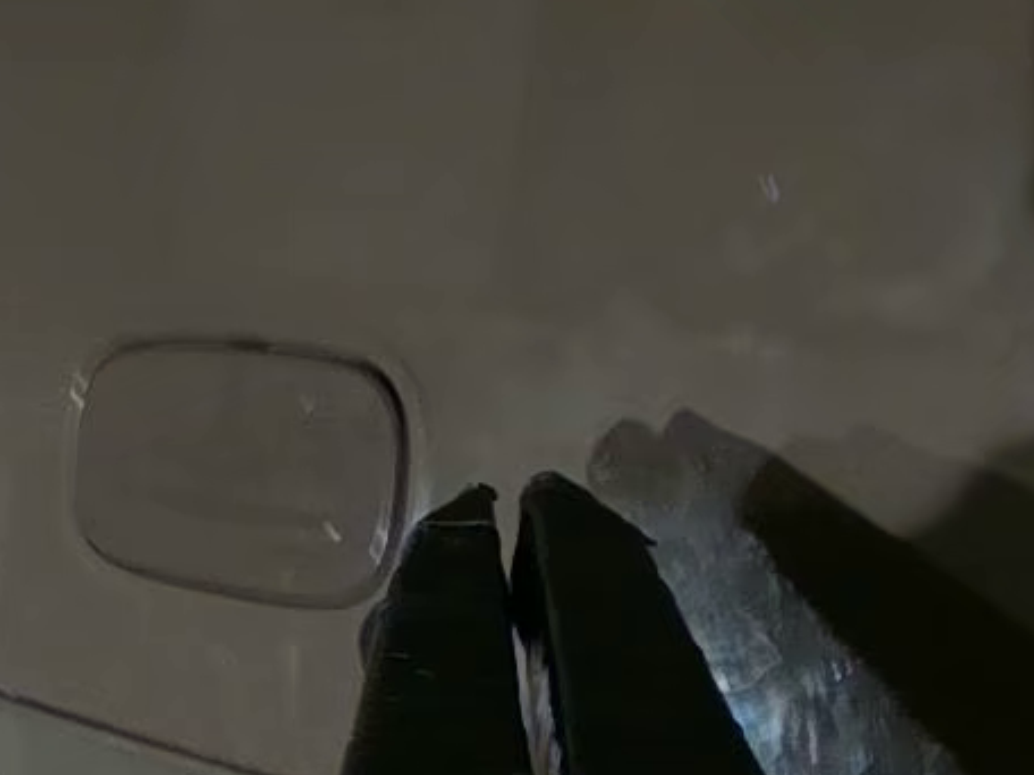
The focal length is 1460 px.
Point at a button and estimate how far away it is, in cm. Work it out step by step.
Location: (241, 472)
Edges: (225, 597), (259, 341)
Span in the image = sqrt((259 - 225)^2 + (597 - 341)^2) = 258 px
Real span: about 3.4 cm
Depth = focal length * real span / span in the image = 1460 * 3.4 / 258 = 19.2 cm
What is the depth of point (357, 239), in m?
0.177
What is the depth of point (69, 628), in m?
0.214
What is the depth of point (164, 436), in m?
0.199
